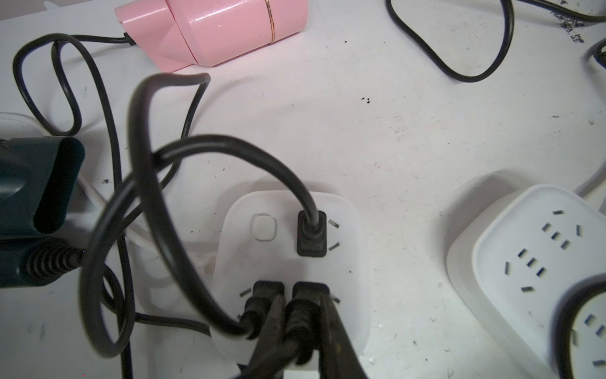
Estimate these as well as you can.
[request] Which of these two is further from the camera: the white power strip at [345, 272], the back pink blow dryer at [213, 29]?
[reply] The back pink blow dryer
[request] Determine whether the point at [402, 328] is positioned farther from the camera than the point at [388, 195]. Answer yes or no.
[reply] No
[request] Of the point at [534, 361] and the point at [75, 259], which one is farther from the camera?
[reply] The point at [75, 259]
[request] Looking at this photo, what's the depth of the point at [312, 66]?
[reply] 22.3 centimetres
